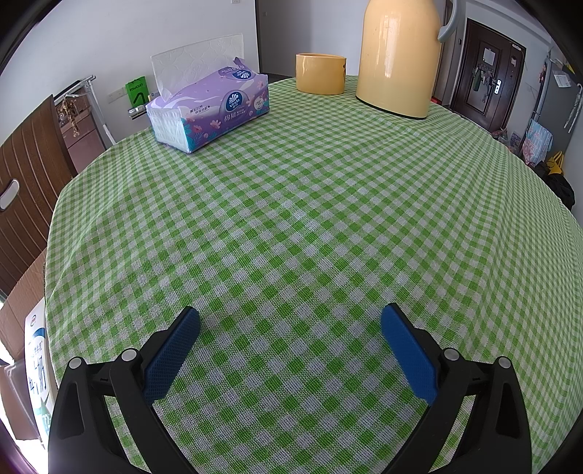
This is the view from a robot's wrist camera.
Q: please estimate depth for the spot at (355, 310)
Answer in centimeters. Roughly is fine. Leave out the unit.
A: 12
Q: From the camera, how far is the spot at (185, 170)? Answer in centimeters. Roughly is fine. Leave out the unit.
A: 20
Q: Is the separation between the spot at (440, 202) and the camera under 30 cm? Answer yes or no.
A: yes
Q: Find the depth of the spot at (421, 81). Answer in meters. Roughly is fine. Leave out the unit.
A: 0.23
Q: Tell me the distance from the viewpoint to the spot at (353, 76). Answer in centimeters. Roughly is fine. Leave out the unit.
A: 45
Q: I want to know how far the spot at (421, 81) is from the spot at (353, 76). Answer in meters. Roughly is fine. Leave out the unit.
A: 0.30
